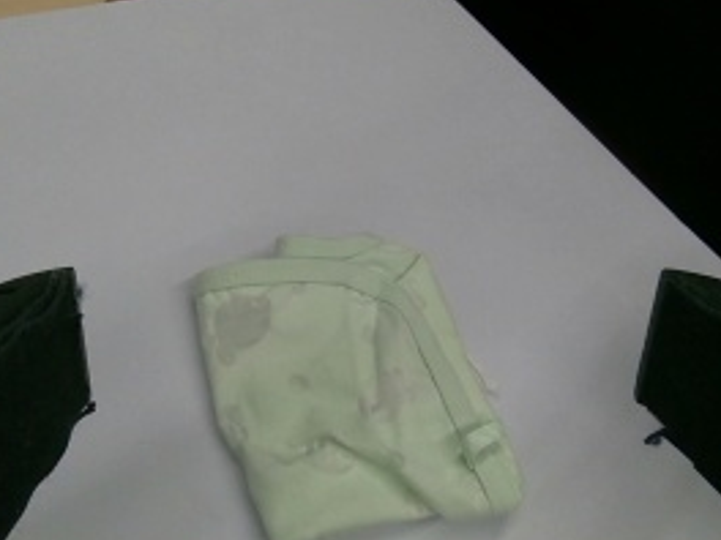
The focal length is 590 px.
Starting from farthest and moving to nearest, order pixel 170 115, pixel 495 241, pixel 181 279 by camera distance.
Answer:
pixel 495 241 → pixel 170 115 → pixel 181 279

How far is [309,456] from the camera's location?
0.226m

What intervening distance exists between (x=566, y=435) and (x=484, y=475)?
0.078 meters

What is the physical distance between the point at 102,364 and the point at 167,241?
0.217ft

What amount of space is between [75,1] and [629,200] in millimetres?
381

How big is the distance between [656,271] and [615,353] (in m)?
0.090

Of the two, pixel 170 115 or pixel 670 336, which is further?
pixel 170 115

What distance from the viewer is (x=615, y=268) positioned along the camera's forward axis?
1.260 ft

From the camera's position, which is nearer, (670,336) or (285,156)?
(670,336)

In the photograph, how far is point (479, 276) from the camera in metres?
0.332

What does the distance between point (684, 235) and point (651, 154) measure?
19.8 cm

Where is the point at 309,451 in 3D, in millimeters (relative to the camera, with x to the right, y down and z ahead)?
(-20, 71, 229)

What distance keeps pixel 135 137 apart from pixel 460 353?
7.43 inches

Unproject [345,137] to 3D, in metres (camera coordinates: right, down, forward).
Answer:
(-0.009, -0.078, 0.352)

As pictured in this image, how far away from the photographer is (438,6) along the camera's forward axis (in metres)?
0.485

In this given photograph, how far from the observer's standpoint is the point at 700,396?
83mm

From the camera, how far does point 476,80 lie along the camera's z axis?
17.53 inches

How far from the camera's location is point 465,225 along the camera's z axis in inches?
13.84

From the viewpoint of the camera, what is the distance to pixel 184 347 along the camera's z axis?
241 millimetres

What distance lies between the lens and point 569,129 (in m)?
0.457

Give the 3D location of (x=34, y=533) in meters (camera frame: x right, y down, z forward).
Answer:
(-0.107, 0.086, 0.184)

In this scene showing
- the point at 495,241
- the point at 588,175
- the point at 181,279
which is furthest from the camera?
the point at 588,175
